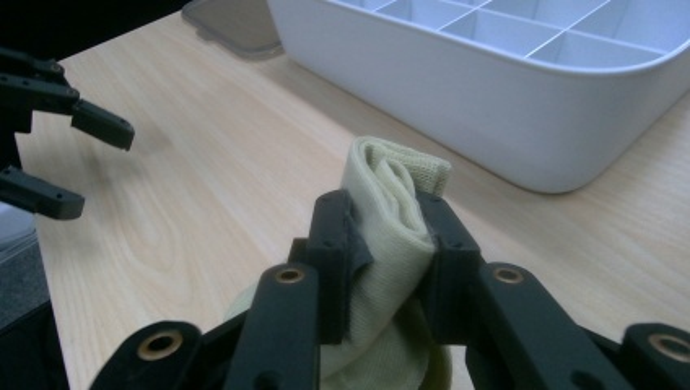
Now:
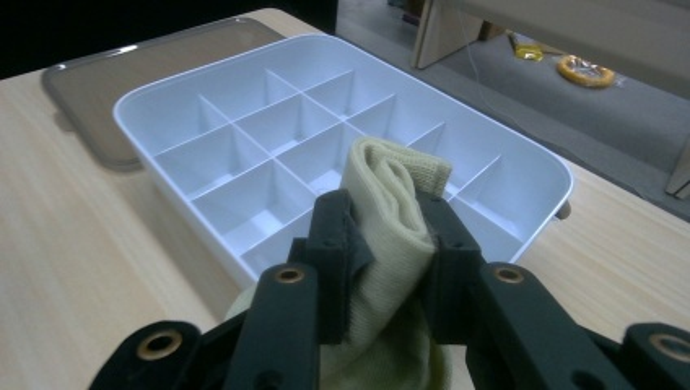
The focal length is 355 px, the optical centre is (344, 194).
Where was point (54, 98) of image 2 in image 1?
[194, 22]
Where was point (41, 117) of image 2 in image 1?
[186, 37]
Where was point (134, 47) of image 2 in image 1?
out of view
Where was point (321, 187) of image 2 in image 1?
[457, 40]
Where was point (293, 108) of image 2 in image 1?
out of view
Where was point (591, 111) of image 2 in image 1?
out of view
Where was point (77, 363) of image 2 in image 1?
[252, 185]
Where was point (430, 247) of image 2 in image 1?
on the gripper
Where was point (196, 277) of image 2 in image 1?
[345, 119]
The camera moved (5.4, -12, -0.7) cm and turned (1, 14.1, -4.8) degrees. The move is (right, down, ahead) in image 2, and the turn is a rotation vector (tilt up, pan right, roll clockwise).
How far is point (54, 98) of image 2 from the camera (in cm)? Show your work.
Same point in image 1: (194, 22)
Lens distortion: small
Without the rotation = (194, 22) rotated by (-1, -14.1, 4.8) degrees = (97, -12)
Parallax in y = -12 - 98 = -110 px
Pixels from centre = -12 - 194 = -206 px
Depth = (focal length · move down - pixels from centre · move ahead) / parallax = (355 · (-12) - (-206) · (-0.7)) / (-110) = (-4260 - 144.2) / (-110) = -4404.2 / (-110) = 40.0 cm
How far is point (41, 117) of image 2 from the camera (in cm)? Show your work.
Same point in image 1: (186, 37)
Lens distortion: small
Without the rotation = (186, 37) rotated by (-1, -14.1, 4.8) degrees = (85, 2)
Parallax in y = 2 - 117 = -115 px
Pixels from centre = 2 - 194 = -192 px
Depth = (focal length · move down - pixels from centre · move ahead) / parallax = (355 · (-12) - (-192) · (-0.7)) / (-115) = (-4260 - 134.4) / (-115) = -4394.4 / (-115) = 38.2 cm
